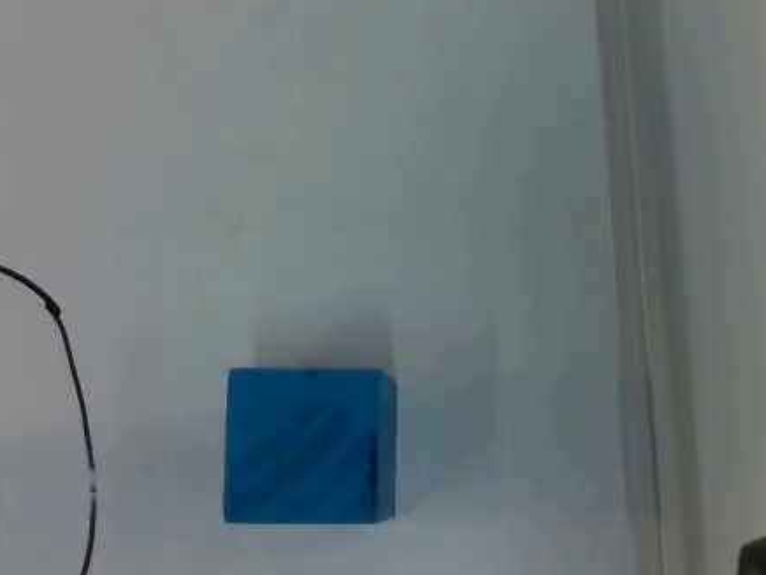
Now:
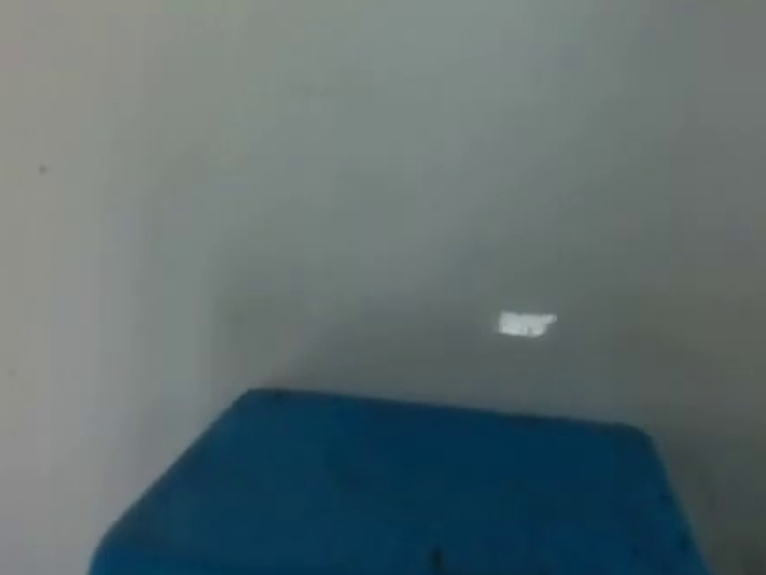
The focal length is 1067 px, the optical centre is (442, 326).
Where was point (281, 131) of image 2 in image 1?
[278, 293]
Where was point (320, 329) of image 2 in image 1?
[293, 358]
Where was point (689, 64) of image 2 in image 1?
[408, 261]
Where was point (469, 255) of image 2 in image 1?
[342, 328]
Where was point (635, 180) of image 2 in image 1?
[395, 298]
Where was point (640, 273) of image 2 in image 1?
[399, 328]
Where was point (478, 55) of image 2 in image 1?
[341, 264]
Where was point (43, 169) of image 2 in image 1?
[198, 313]
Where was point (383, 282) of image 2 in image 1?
[314, 339]
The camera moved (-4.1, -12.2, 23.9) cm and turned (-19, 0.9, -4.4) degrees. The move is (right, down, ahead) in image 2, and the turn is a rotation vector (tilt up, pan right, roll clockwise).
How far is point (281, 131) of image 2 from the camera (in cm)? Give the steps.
Match in image 1: (278, 293)
Lens distortion: small
Without the rotation = (278, 293) rotated by (19, -0.9, 4.4) degrees = (266, -94)
Disparity in y = -94 - 131 = -225 px
Pixels from centre = -94 - 326 = -420 px
Depth = (focal length * move down - pixels from centre * move ahead) / disparity = (1067 * (-12.2) - (-420) * 23.9) / (-225) = (-13017.4 - (-10038)) / (-225) = -2979.4 / (-225) = 13.2 cm
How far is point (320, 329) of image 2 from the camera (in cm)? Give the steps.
Match in image 1: (293, 358)
Lens distortion: small
Without the rotation = (293, 358) rotated by (19, -0.9, 4.4) degrees = (280, -19)
Disparity in y = -19 - 329 = -348 px
Pixels from centre = -19 - 326 = -345 px
Depth = (focal length * move down - pixels from centre * move ahead) / disparity = (1067 * (-12.2) - (-345) * 23.9) / (-348) = (-13017.4 - (-8245.5)) / (-348) = -4771.9 / (-348) = 13.7 cm
